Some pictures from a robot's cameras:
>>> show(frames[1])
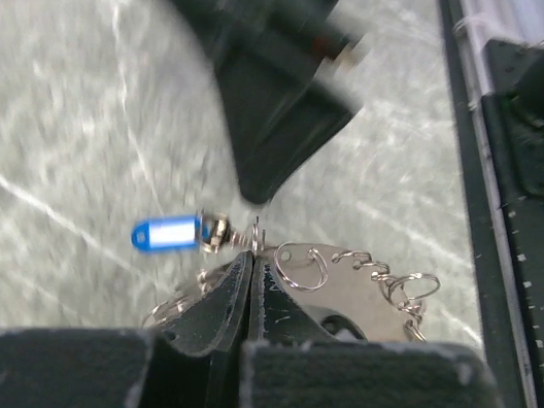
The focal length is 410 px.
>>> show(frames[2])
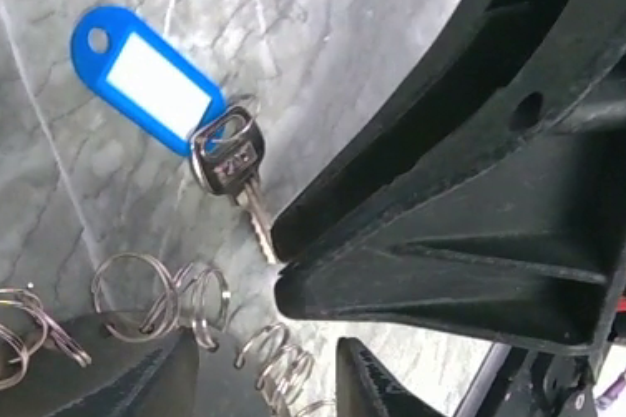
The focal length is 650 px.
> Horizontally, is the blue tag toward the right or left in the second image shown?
left
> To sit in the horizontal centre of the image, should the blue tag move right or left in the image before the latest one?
right
